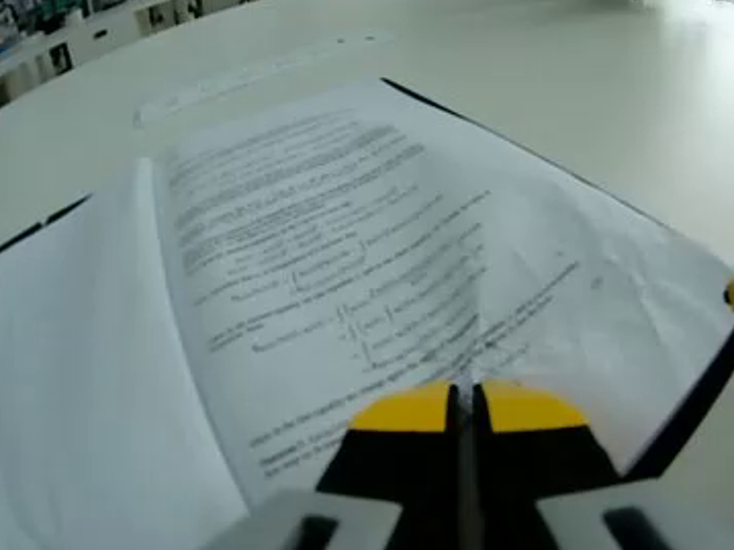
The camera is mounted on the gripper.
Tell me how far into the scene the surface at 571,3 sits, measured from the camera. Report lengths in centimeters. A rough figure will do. ~51cm
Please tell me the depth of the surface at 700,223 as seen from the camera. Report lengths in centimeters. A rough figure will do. ~16cm
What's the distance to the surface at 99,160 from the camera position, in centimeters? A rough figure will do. ~32cm
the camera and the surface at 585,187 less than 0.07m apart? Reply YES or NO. NO
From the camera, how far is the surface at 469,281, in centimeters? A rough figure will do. ~15cm
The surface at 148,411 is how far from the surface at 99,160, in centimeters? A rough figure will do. ~27cm
